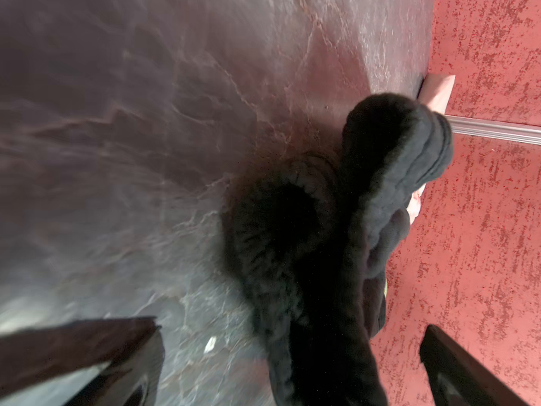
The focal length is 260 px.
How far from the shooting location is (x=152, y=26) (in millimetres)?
71

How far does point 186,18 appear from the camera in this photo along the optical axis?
0.256 ft

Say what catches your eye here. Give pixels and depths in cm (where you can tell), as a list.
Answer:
- black fleece shorts (326,263)
- grey marbled tabletop (85,122): 6.6 cm

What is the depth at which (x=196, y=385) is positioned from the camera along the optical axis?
132mm

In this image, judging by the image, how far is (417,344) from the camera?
66.4cm

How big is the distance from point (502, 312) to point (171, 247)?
0.817 metres

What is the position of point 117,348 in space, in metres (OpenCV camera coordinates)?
(-0.048, 0.043, 0.090)

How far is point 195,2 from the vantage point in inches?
3.10

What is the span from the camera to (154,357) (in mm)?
95

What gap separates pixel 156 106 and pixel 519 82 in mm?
763

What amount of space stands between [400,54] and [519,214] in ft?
2.000

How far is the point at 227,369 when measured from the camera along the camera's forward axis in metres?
0.153

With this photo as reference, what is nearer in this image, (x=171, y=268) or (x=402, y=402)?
(x=171, y=268)

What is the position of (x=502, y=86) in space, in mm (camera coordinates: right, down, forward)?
(538, -252, 549)

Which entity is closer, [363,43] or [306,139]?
[306,139]

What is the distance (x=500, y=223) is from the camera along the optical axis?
0.637 metres

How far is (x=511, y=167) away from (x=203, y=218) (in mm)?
879

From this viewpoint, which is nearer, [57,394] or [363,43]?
[57,394]
